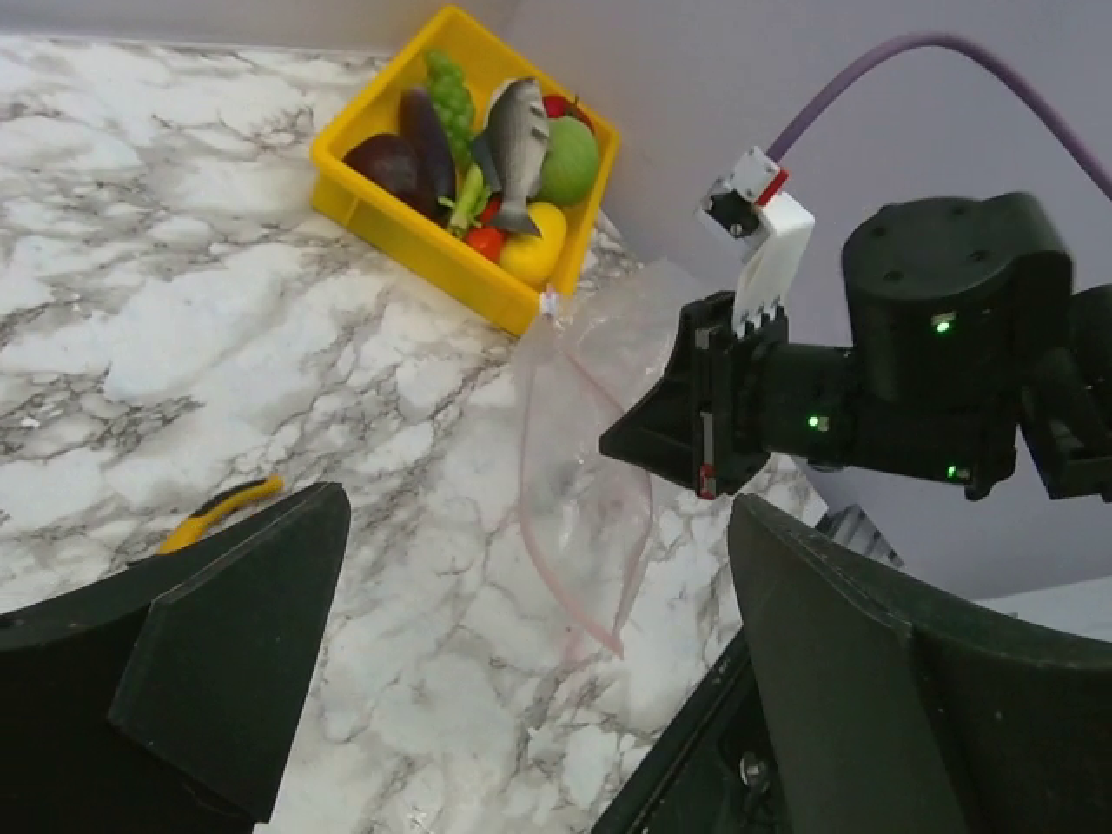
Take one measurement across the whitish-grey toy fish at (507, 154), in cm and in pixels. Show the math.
Real size: about 6.8 cm
Endpoints: (473, 151), (542, 157)
Size in the image = sqrt((542 - 473)^2 + (157 - 151)^2) = 69 px
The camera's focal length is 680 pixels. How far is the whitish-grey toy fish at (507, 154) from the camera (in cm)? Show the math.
Depth = focal length * real size / size in the image = 680 * 6.8 / 69 = 67.0 cm
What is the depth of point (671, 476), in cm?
38.6
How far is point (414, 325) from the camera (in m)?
0.581
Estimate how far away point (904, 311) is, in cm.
23.4
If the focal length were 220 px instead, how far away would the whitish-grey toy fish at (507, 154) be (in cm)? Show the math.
Depth = focal length * real size / size in the image = 220 * 6.8 / 69 = 21.7 cm
